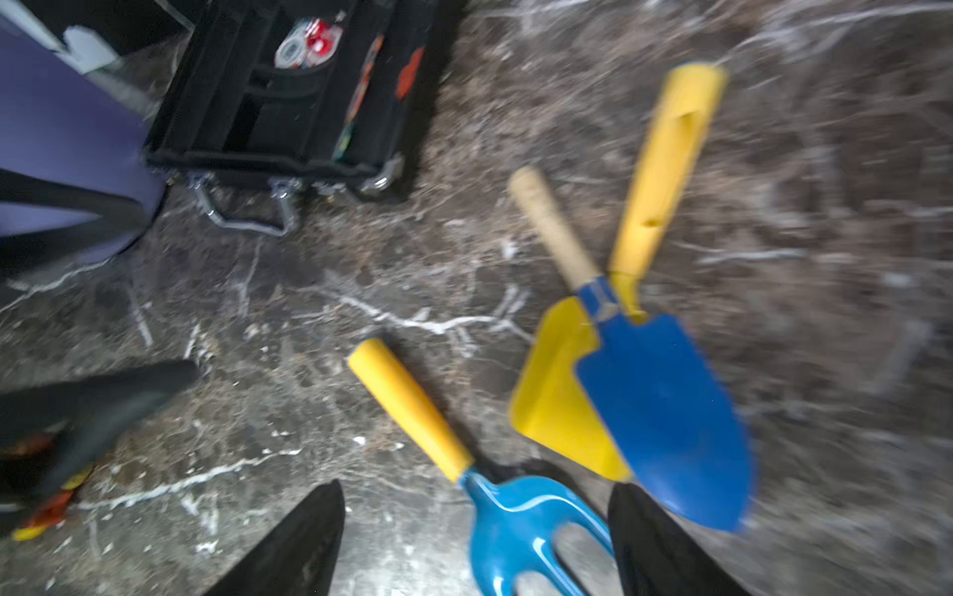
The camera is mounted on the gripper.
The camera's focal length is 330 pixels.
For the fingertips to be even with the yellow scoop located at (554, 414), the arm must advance 8.5 cm.
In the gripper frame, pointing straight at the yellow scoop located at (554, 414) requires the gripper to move down.
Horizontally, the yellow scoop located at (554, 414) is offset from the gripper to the right.
